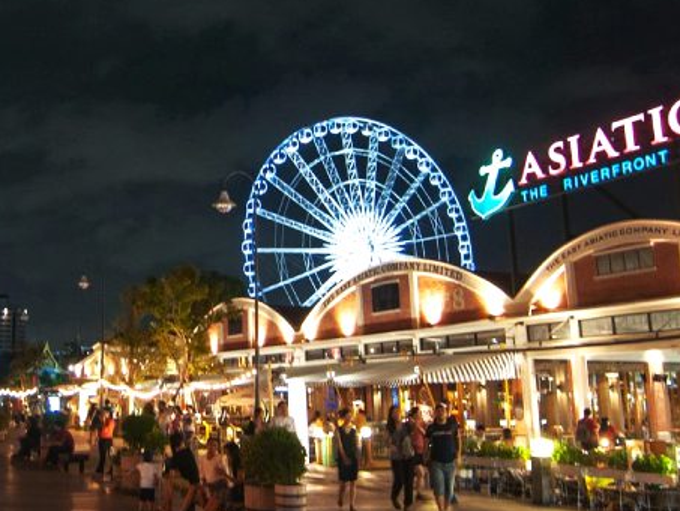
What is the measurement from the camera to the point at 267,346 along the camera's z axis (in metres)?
37.4

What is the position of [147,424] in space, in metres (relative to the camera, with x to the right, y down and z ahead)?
(-3.99, 3.51, 16.75)

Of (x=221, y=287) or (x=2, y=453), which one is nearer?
(x=2, y=453)

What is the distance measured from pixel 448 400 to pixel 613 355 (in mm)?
7949

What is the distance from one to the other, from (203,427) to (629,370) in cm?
1296

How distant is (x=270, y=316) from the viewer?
3838 cm

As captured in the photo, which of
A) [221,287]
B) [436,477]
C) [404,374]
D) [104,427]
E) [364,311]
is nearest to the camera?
[436,477]

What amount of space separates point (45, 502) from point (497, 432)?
13445 millimetres

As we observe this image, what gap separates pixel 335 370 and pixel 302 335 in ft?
32.0

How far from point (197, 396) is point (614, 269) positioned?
73.3 ft

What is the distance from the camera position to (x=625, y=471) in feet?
46.6

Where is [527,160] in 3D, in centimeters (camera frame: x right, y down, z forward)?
(591, -297, 2734)

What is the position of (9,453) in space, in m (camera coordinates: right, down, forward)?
(-12.45, 7.45, 30.01)

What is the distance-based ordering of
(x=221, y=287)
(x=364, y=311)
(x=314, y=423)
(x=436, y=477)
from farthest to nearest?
(x=221, y=287), (x=364, y=311), (x=314, y=423), (x=436, y=477)

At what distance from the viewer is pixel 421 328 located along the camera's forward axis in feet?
98.1

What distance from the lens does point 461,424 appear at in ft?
75.6

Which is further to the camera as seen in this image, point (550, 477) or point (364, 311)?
point (364, 311)

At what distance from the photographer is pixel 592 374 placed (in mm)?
25995

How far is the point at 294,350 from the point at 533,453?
20242 millimetres

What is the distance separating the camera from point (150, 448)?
15.1 meters

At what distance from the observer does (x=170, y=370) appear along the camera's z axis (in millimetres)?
39590

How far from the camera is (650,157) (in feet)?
78.3

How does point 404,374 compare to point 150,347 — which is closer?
point 404,374
